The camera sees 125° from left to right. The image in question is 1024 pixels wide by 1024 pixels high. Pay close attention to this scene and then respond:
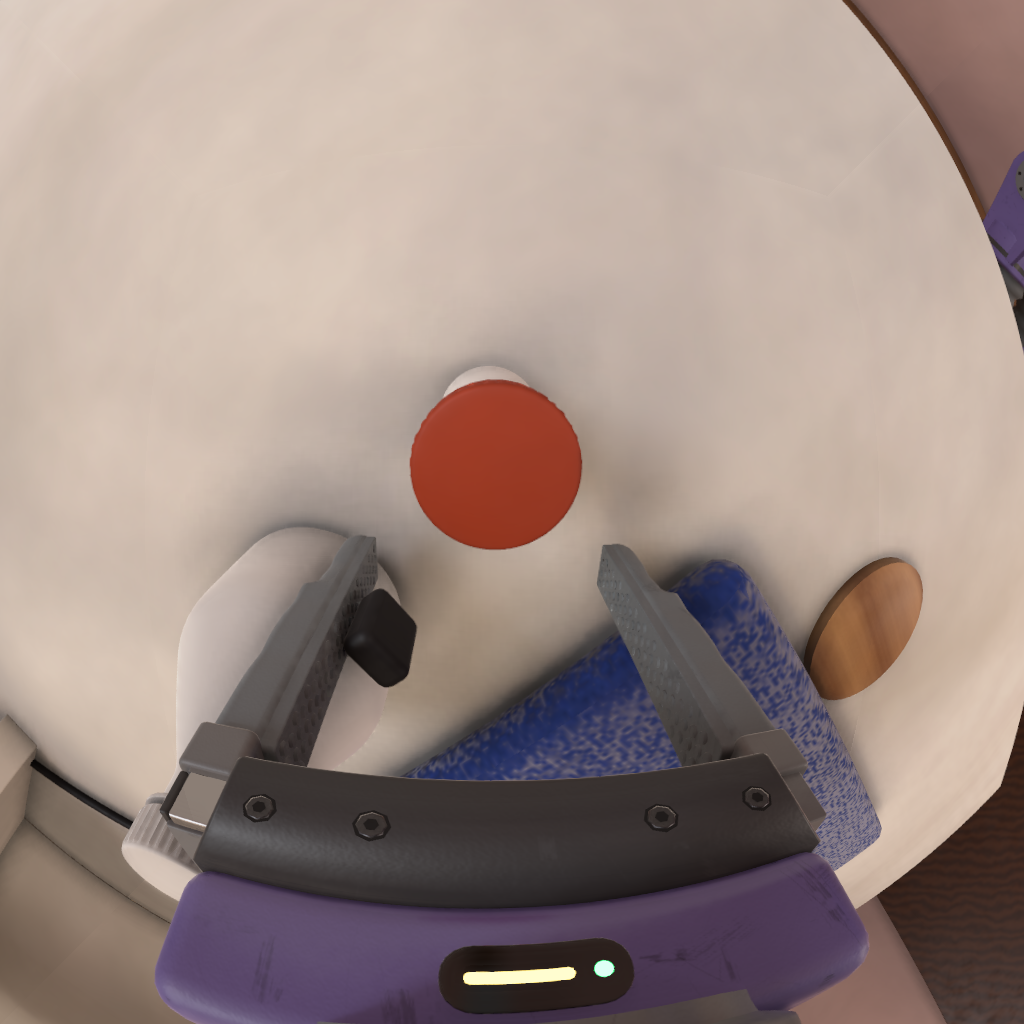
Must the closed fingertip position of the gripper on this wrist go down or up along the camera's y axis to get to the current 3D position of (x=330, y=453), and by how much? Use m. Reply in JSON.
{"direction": "up", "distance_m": 0.041}

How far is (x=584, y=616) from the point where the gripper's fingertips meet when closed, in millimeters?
64

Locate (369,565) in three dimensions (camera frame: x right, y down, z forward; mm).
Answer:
(-47, 18, 150)

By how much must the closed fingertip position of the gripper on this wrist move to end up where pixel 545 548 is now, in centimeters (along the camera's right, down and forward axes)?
(2.2, -0.3, 2.7)

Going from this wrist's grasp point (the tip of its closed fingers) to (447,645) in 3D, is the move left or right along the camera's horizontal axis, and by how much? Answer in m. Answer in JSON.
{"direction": "left", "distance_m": 0.021}

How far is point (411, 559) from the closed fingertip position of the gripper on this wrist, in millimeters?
42

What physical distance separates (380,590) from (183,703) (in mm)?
70

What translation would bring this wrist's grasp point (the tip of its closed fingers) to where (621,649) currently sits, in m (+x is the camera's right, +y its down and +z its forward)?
(0.054, 0.040, 0.020)

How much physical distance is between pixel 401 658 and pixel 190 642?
0.239 feet

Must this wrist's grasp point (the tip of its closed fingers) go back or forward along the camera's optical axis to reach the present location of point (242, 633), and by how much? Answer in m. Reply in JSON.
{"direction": "back", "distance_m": 0.049}

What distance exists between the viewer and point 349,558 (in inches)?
5.55

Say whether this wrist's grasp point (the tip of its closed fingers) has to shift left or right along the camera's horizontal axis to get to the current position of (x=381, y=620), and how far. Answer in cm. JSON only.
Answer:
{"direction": "left", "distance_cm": 2.5}

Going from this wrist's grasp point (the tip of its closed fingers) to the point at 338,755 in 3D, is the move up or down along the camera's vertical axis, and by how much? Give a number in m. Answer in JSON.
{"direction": "down", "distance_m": 0.059}

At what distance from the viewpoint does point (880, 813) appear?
1.114 ft

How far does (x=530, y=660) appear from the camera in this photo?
21.3 cm

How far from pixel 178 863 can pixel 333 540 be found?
130mm

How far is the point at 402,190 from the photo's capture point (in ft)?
0.469

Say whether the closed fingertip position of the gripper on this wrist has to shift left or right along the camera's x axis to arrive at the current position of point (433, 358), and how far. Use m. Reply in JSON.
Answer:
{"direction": "left", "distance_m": 0.021}

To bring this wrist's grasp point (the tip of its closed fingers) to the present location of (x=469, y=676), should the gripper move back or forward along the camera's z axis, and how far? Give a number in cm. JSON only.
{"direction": "forward", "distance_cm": 4.7}

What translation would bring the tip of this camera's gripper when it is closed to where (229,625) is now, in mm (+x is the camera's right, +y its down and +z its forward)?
(-76, 16, -48)
